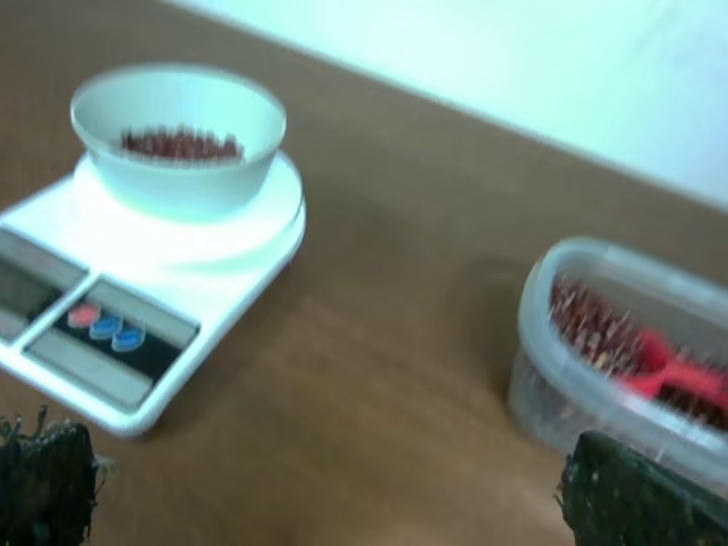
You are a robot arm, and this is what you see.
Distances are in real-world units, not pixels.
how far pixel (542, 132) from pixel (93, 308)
0.512 metres.

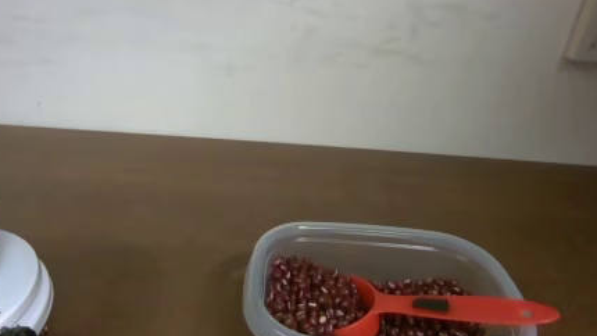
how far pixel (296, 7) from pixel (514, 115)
0.321 metres.

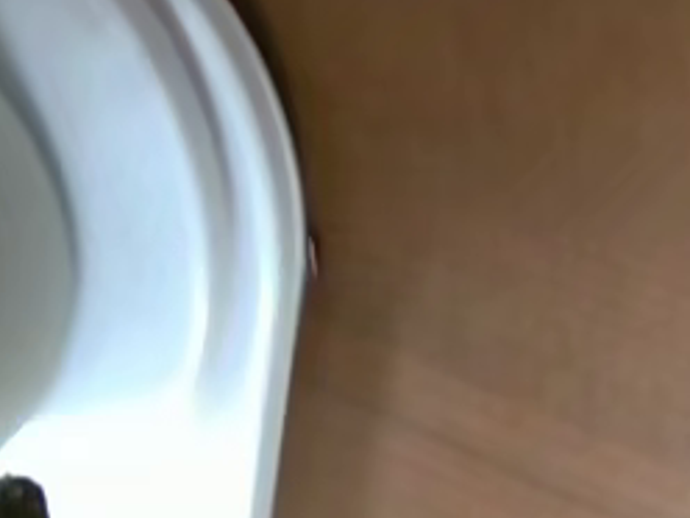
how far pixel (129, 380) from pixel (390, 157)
0.070 metres.

